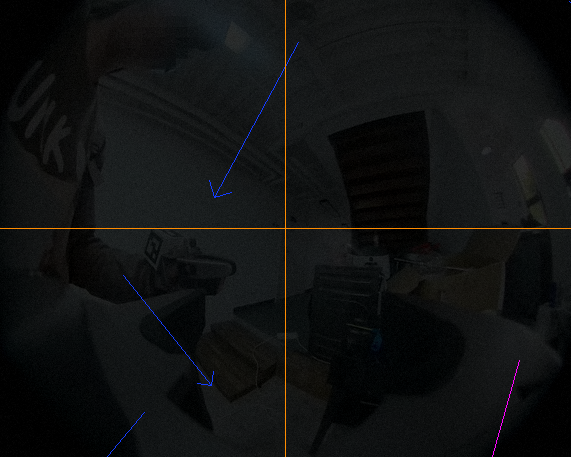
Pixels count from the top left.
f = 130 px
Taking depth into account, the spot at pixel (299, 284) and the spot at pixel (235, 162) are 2.9 m apart.
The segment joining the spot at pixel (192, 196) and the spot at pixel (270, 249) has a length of 1.5 m.
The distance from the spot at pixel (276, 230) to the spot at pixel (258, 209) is 0.6 m.
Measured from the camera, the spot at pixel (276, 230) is 2.6 m away.
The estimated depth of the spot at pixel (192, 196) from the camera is 1.4 m.
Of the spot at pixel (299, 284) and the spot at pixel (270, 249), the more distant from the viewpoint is the spot at pixel (299, 284).
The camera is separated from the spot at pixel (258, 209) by 2.3 m.
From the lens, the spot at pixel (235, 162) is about 1.8 m away.
